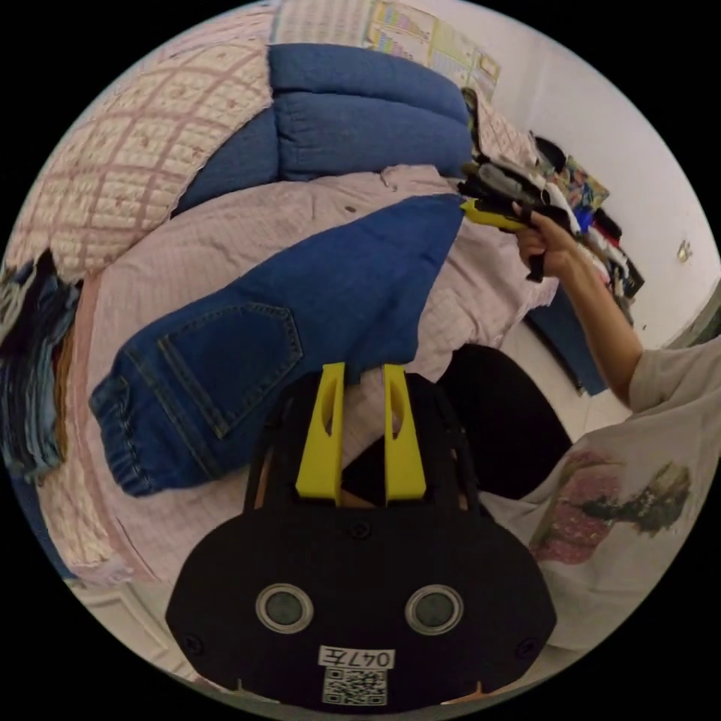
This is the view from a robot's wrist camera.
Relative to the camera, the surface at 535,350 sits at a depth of 1570 millimeters.
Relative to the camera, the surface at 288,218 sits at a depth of 549 millimeters.
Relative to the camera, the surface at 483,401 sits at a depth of 365 millimeters.
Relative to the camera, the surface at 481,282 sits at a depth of 546 millimeters.
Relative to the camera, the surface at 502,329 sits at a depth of 528 millimeters.
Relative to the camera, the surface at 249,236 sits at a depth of 490 millimeters.
